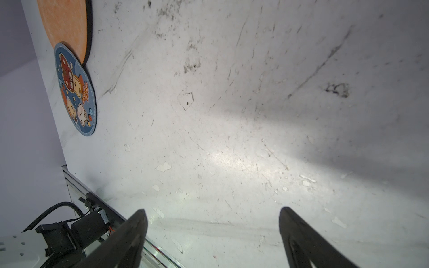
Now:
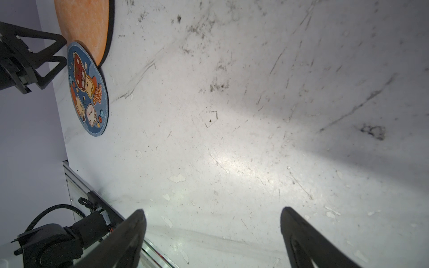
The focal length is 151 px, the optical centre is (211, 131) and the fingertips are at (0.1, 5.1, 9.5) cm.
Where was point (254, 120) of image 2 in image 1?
[227, 95]
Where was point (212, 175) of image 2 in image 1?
[194, 159]
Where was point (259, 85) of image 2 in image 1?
[228, 59]
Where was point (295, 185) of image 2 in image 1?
[271, 158]
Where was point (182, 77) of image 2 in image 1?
[158, 62]
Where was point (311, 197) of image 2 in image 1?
[286, 167]
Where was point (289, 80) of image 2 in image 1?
[254, 49]
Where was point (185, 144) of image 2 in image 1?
[168, 131]
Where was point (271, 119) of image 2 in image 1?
[242, 92]
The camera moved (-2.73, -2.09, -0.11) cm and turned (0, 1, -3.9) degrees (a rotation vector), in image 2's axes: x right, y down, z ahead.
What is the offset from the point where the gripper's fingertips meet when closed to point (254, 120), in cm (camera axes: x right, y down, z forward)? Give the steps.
Match in image 1: (227, 95)
Lens distortion: small
With the camera's turn undone = (227, 95) rotated by (0, -1, 3.9) degrees = (227, 96)
Disparity in x = 227 − 254 = -27 px
Pixels from centre = 227 − 211 = 16 px
Depth = (focal length × move right − pixels from centre × move ahead) / disparity = (151 × (-2.73) − 16 × (-0.11)) / (-27) = (-412.23 − (-1.76)) / (-27) = -410.47 / (-27) = 15.2 cm
Right of the camera = (x − centre x) × depth / focal length = (254 − 211) × 15.2 / 151 = 4.3 cm
Down from the camera = (y − centre y) × depth / focal length = (120 − 131) × 15.2 / 151 = -1.1 cm
From the fingertips = (right, down, depth) − fingertips = (4.3, -1.1, 15.2) − (0.1, 5.1, 9.5) = (4.2, -6.2, 5.7) cm
Between the fingers? no
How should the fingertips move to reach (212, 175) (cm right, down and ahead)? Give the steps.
Match in image 1: (194, 159)
Lens distortion: small
With the camera's turn undone = (194, 159) rotated by (0, -1, 3.9) degrees = (189, 158)
Disparity in x = 189 − 212 = -23 px
Pixels from centre = 189 − 211 = -22 px
Depth = (focal length × move right − pixels from centre × move ahead) / disparity = (151 × (-2.73) − (-22) × (-0.11)) / (-23) = (-412.23 − 2.42) / (-23) = -414.65 / (-23) = 18.0 cm
Right of the camera ≈ 0.1 cm
Down from the camera ≈ 4.9 cm
From the fingertips = (right, down, depth) − fingertips = (0.1, 4.9, 18.0) − (0.1, 5.1, 9.5) = (0.0, -0.2, 8.5) cm
Between the fingers? no
